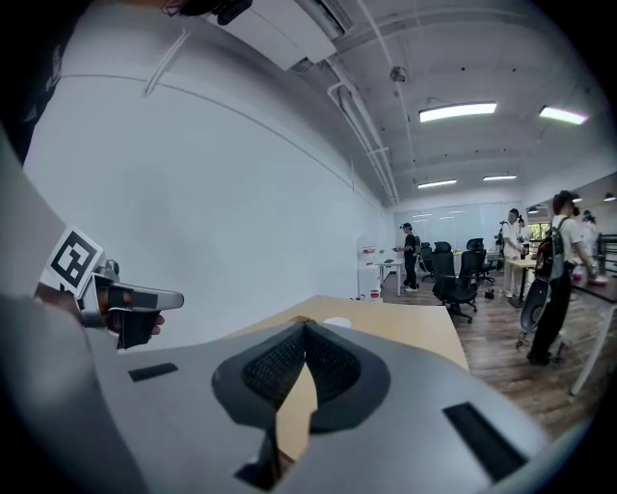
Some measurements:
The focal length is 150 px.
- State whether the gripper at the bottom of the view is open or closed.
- The gripper looks mostly closed, with its dark fingertips touching or nearly touching at one end.
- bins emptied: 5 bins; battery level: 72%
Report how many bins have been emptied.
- 5 bins
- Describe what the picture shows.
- A wide-angle view past a gripper shows a light wood table by a white wall, with several people, black office chairs and more tables in a bright room.
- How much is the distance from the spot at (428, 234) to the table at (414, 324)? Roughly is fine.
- 16 ft
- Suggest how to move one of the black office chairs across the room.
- Roll it by its backrest
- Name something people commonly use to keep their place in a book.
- A bookmark
